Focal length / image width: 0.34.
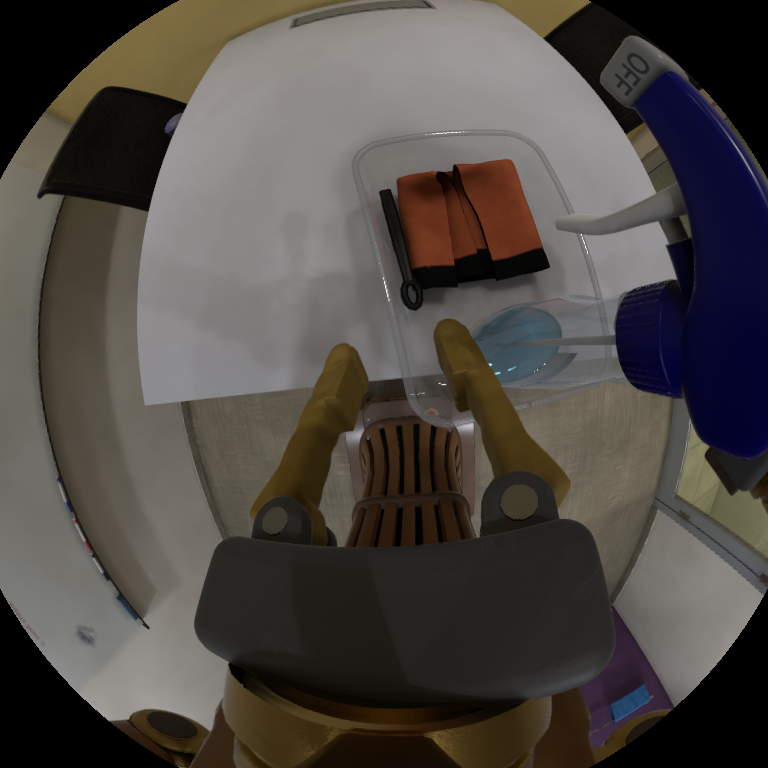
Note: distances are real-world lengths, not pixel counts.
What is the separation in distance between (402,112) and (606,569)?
7.890 feet

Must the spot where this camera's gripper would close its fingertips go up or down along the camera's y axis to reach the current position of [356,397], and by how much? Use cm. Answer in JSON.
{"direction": "down", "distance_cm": 2.1}

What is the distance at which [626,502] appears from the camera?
0.964m

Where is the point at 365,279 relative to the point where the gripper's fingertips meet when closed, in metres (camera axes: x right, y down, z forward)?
(-0.027, -0.092, 0.116)

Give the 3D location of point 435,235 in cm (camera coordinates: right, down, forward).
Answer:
(4.8, -13.8, 21.4)

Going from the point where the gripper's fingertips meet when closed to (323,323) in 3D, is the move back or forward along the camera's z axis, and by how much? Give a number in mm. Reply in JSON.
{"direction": "forward", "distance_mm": 126}

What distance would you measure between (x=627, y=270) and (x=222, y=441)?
5.014 ft

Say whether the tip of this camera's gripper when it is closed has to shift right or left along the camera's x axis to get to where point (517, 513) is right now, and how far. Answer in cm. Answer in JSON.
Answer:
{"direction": "right", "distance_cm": 2.1}

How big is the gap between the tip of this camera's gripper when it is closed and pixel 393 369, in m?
0.124

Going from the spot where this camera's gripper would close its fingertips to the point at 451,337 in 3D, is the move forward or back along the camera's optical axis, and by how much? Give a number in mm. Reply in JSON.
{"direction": "back", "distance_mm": 23}

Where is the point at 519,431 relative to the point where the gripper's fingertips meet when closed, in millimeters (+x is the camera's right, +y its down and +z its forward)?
(31, 28, -68)

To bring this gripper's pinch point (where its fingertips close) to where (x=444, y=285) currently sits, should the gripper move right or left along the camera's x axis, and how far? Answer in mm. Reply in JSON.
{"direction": "right", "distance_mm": 45}

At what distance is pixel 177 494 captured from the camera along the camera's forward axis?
0.930m

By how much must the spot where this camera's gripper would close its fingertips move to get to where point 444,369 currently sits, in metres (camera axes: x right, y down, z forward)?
(0.022, 0.007, -0.009)

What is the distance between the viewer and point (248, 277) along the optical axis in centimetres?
26.2

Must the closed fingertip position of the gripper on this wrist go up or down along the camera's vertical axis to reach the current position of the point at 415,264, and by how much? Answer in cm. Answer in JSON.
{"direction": "up", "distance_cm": 9.5}

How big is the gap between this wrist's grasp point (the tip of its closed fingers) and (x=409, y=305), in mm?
102

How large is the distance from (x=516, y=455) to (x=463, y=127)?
0.388m

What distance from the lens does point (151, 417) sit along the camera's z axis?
2.827ft

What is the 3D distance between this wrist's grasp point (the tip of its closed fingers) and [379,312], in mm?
132
